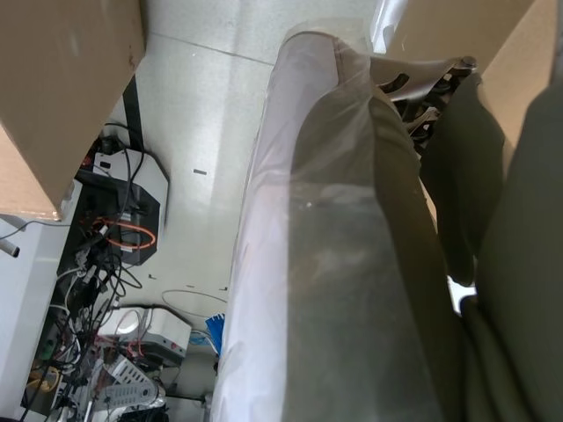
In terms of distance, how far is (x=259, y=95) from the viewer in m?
0.813

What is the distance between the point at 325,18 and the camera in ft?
2.093
